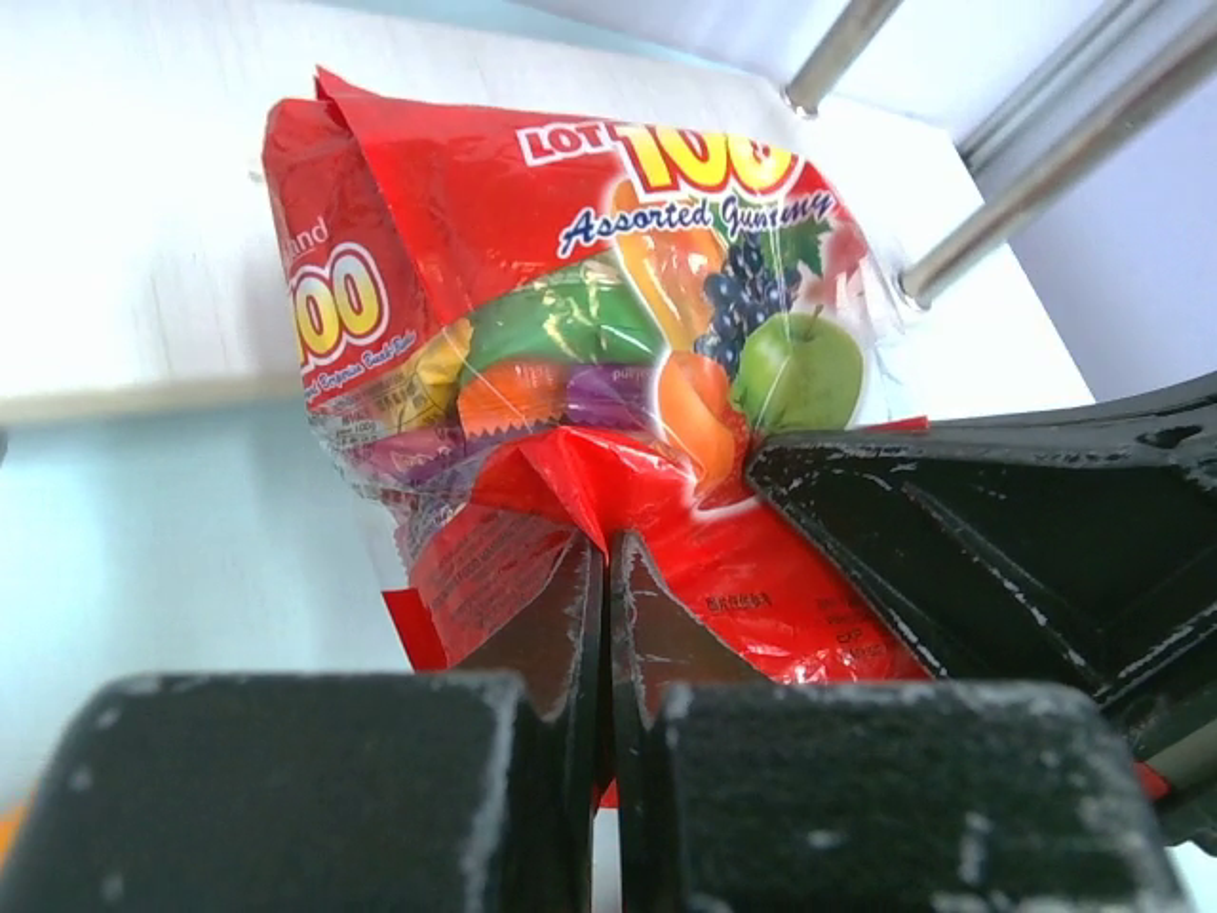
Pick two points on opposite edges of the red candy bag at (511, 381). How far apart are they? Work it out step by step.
True span ~ 12.6 cm
Endpoints: (306, 396), (875, 356)
Span in the image = sqrt((875 - 306)**2 + (396 - 356)**2) = 570 px
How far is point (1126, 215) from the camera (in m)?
0.640
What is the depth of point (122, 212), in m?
0.248
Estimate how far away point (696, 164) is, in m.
0.162
